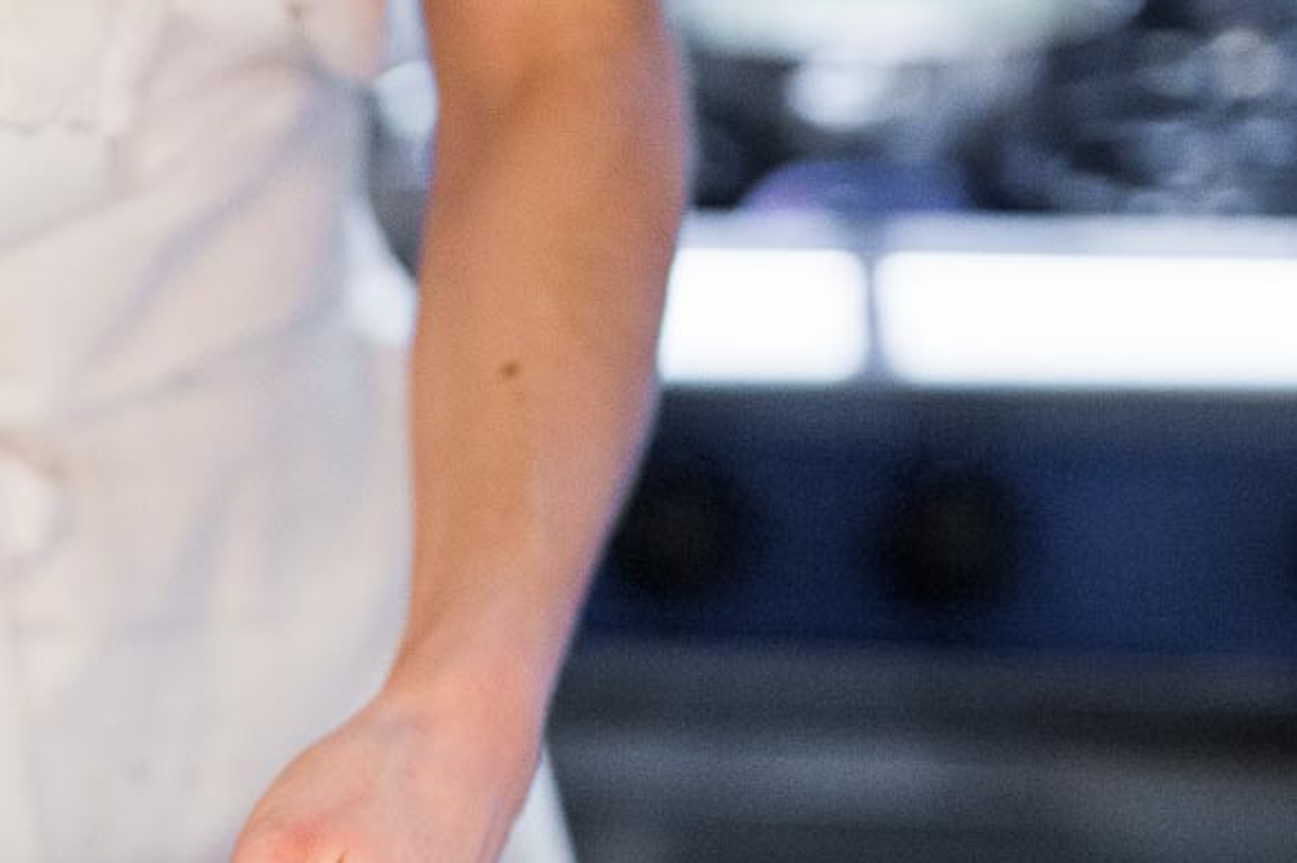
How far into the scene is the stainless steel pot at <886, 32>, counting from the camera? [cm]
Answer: 241.1 cm.
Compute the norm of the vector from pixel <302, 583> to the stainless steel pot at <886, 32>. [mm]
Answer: 882 mm.
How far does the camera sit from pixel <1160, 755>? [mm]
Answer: 2148 mm.
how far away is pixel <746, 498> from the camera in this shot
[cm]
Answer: 215.2 cm.
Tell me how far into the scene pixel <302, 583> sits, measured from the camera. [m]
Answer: 1.654 m.
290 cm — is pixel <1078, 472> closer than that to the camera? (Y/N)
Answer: Y.
